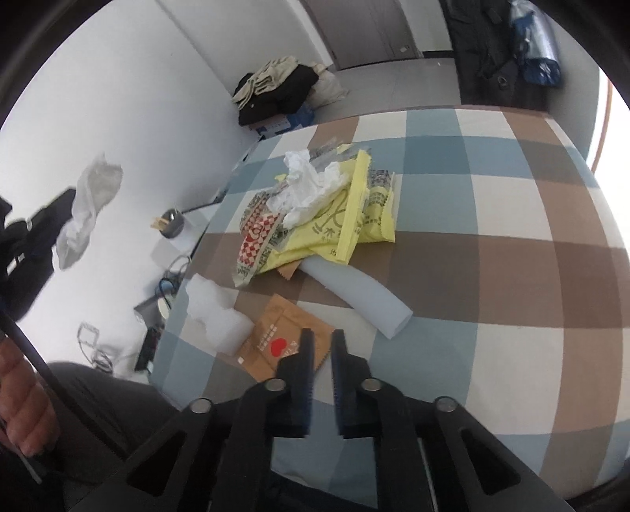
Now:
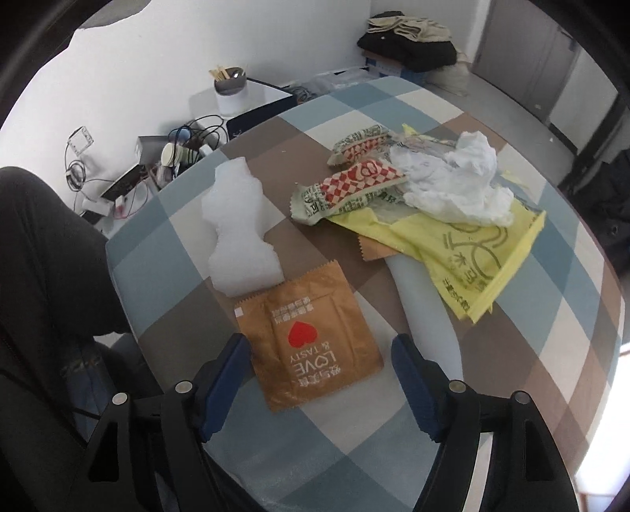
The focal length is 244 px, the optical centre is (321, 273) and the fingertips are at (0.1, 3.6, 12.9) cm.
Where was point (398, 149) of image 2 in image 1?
[271, 199]
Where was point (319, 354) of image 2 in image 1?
[292, 351]
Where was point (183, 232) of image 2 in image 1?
[189, 338]
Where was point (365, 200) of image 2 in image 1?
[270, 246]
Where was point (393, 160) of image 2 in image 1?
[272, 209]
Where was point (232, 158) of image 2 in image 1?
[191, 277]
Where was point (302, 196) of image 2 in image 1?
[236, 271]
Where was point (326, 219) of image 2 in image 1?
[257, 274]
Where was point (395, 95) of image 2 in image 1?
[267, 157]
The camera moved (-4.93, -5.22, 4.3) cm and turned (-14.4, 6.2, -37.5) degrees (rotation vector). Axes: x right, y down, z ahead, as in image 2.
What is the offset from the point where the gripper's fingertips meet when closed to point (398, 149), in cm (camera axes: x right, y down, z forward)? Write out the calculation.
In image 1: (271, 199)
Lens distortion: too large to triangulate
Estimated depth ~ 13.9 cm
Right of the camera ~ 5.1 cm
Down from the camera ~ -8.1 cm
From the fingertips = (right, down, depth) - fingertips = (5.1, -8.1, 13.9) - (0.1, 3.6, 12.9) = (5.0, -11.7, 1.0) cm
Between the fingers? no
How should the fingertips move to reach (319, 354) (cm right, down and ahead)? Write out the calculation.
In image 1: (292, 351)
Lens distortion: small
Without the rotation = (292, 351) rotated by (14.4, -6.2, 37.5) degrees = (246, 251)
Disparity in y = 251 - 354 = -103 px
Pixels from centre = 251 - 273 = -22 px
Depth = (focal length * move down - pixels from centre * move ahead) / disparity = (244 * (-5.22) - (-22) * 4.3) / (-103) = (-1273.68 - (-94.6)) / (-103) = -1179.08 / (-103) = 11.4 cm
Right of the camera = (x - centre x) * depth / focal length = (319 - 321) * 11.4 / 244 = -0.1 cm
Down from the camera = (y - centre y) * depth / focal length = (354 - 273) * 11.4 / 244 = 3.8 cm
From the fingertips = (right, down, depth) - fingertips = (-0.1, 3.8, 11.4) - (0.1, 3.6, 12.9) = (-0.2, 0.2, -1.5) cm
Between the fingers? yes
